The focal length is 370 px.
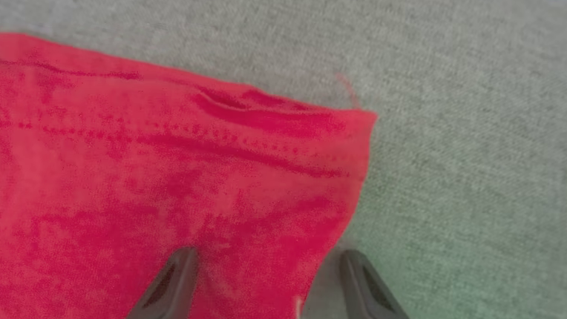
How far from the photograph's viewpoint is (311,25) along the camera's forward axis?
0.432 ft

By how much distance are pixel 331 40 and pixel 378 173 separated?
49 mm

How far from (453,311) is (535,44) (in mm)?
96

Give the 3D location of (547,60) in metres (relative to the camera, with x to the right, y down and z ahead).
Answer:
(0.091, -0.034, 0.133)

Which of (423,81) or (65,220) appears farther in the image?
(423,81)

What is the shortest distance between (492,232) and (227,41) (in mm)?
105

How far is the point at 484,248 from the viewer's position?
11.6 cm

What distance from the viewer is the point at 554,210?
0.12 metres

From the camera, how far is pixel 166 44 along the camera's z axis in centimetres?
12.2

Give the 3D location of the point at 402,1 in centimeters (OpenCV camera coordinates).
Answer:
(4.1, -5.5, 13.5)

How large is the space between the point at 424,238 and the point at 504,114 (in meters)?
0.05

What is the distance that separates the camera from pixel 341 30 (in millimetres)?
132

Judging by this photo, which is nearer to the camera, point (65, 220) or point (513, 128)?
point (65, 220)

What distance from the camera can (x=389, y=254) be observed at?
0.11 m

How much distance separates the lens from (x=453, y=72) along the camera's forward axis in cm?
13.0

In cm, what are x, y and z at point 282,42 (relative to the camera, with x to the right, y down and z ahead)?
(0.0, -3.9, 12.8)

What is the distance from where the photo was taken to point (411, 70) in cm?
13.0

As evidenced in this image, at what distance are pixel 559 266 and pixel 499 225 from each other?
2.3 centimetres

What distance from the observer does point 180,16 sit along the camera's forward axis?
12.6cm
